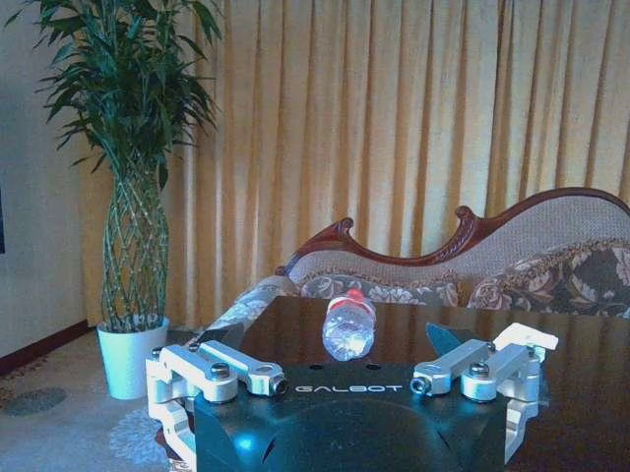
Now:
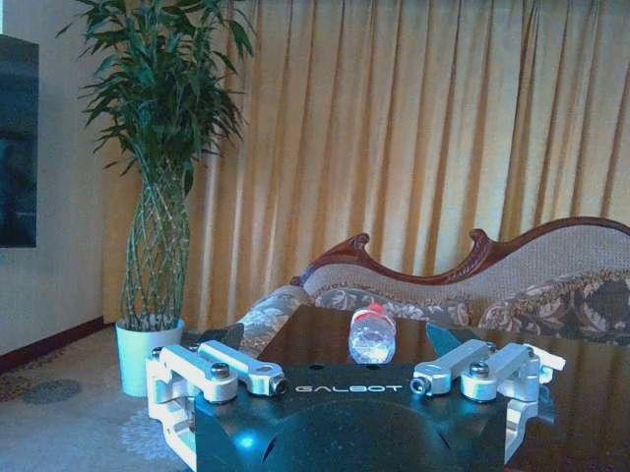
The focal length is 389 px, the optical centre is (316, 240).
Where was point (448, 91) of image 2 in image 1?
[426, 67]
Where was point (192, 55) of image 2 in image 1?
[157, 41]
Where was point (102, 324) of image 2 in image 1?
[86, 328]
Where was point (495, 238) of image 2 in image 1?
[481, 214]
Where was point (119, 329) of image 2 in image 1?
[101, 333]
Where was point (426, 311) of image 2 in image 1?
[415, 293]
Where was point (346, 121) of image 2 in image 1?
[324, 103]
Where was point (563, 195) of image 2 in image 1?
[547, 167]
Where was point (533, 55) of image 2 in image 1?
[510, 25]
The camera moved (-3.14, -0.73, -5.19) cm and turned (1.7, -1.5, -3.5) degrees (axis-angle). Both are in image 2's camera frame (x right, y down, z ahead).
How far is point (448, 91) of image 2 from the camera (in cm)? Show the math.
Match in image 1: (426, 67)
Lens distortion: small
With the camera's turn undone = (426, 67) rotated by (-1.7, 1.5, 3.5) degrees = (446, 87)
Disparity in y = 87 - 91 = -4 px, too small to triangulate
Estimated depth ≈ 236.3 cm
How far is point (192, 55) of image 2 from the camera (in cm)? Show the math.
Match in image 1: (157, 41)
Lens distortion: small
With the camera's turn undone = (157, 41) rotated by (-1.7, 1.5, 3.5) degrees = (183, 48)
Disparity in x = 183 - 192 = -9 px, too small to triangulate
Estimated depth ≈ 203.1 cm
